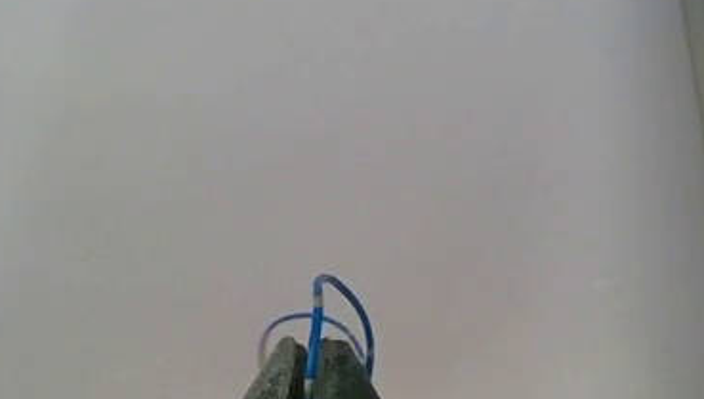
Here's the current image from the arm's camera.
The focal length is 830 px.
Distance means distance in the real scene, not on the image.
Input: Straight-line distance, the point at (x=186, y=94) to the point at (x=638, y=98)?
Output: 31.8 centimeters
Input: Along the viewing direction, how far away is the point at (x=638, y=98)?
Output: 57.4 centimeters
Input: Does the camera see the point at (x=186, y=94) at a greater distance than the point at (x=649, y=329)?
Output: nope
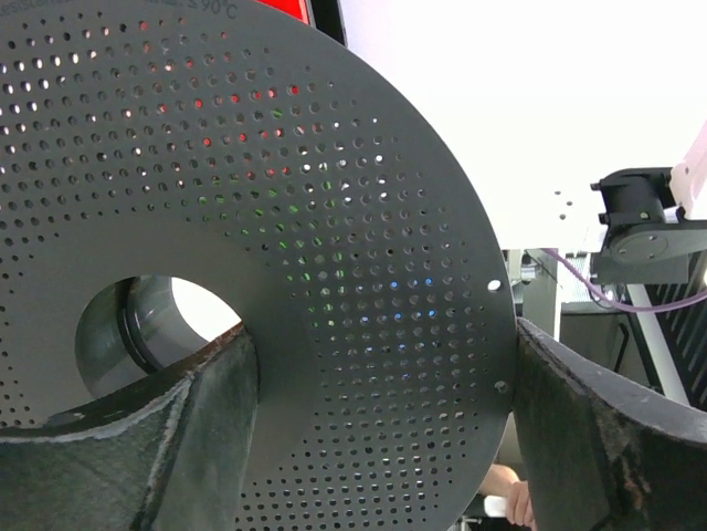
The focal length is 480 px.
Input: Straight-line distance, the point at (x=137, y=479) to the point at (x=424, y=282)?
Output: 6.9 centimeters
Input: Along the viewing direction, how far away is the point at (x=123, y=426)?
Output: 7.2 centimeters
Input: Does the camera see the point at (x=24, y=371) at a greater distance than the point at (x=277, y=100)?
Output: yep
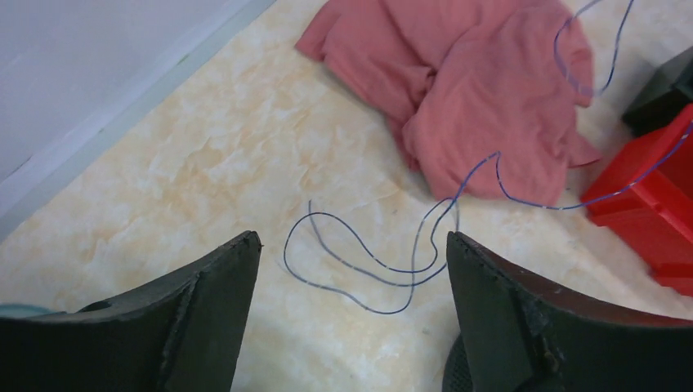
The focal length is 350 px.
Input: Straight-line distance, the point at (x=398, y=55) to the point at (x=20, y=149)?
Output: 38.5 centimeters
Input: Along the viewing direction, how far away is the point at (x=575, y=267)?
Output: 37.5 centimeters
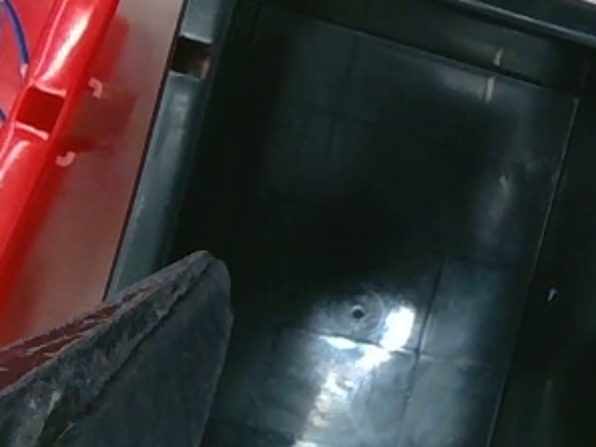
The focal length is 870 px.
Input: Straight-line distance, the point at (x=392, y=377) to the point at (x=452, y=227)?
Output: 4.8 centimeters
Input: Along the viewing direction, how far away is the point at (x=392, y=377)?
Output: 26.2 centimeters
